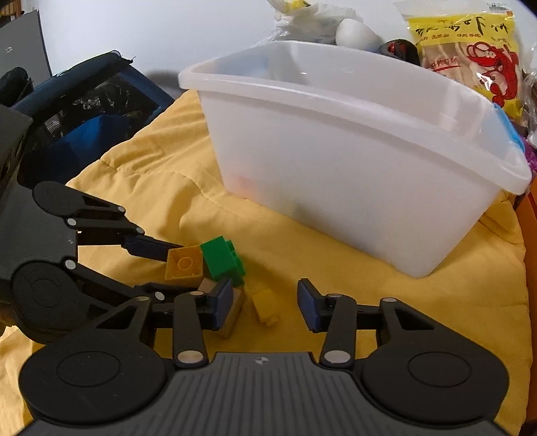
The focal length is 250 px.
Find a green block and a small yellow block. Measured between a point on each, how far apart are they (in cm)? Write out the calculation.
Green block: pixel (222, 262), depth ~ 17.6 cm
Small yellow block: pixel (263, 300), depth ~ 17.1 cm
Offset in the image plane ~ 4.0 cm
Depth offset = 17.6 - 17.1 = 0.5 cm
Total distance = sqrt(offset in the image plane**2 + depth offset**2) = sqrt(4.0**2 + 0.5**2) = 4.0 cm
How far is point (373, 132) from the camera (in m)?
0.125
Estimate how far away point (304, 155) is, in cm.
17.2
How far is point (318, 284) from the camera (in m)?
0.190
